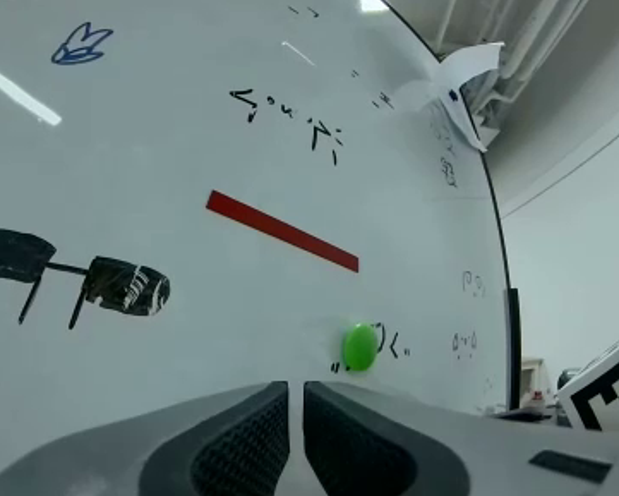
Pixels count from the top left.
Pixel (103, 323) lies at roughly 7.8 cm from the camera.
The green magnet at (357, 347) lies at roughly 14.6 cm from the camera.
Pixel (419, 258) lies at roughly 23.0 cm from the camera.
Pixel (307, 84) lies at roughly 18.4 cm from the camera.
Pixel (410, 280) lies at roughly 21.3 cm from the camera.
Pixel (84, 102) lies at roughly 8.5 cm from the camera.
